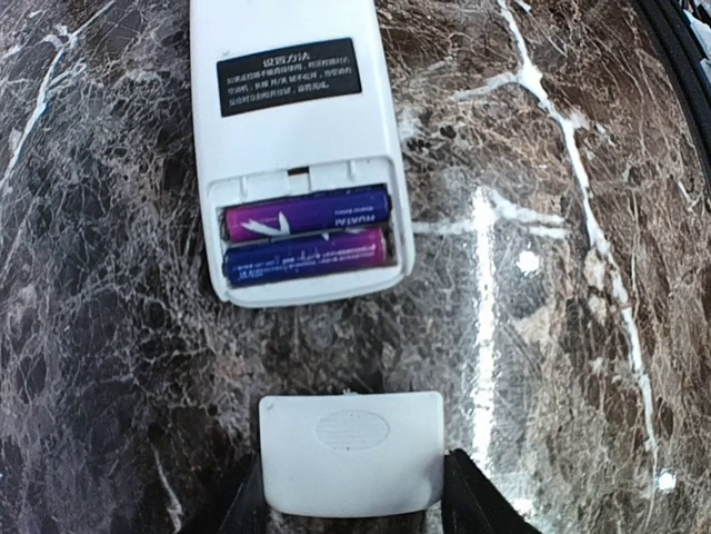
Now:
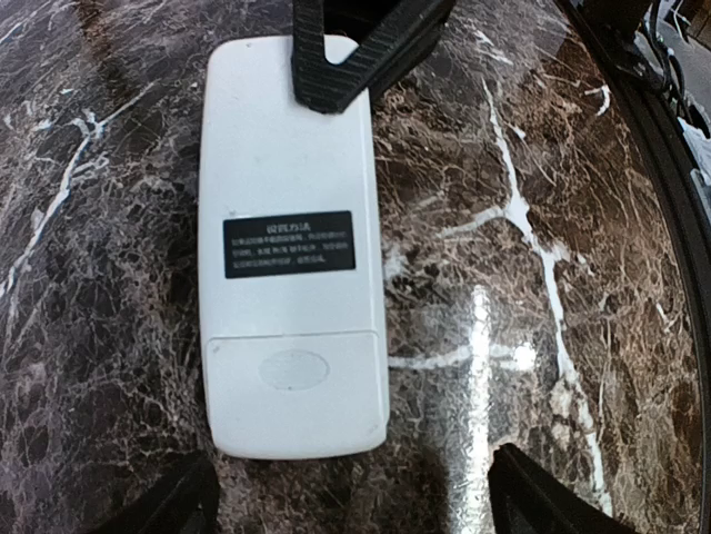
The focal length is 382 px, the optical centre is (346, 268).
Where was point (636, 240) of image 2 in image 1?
[652, 117]
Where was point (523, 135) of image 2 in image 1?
[529, 8]
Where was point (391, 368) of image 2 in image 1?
[415, 234]
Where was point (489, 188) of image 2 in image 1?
[499, 55]
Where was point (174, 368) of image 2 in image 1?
[174, 260]
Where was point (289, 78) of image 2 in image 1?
out of view
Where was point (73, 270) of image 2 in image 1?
[57, 180]
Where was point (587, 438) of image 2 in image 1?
[623, 314]
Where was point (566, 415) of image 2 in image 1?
[600, 287]
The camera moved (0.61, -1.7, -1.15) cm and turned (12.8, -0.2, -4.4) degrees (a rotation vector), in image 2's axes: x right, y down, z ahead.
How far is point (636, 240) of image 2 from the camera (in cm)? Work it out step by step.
Match in image 1: (652, 117)
Lens distortion: too large to triangulate
Estimated depth ≈ 16.2 cm
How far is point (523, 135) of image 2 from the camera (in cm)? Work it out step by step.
Match in image 1: (529, 8)
Lens distortion: too large to triangulate
Estimated depth ≈ 18.5 cm
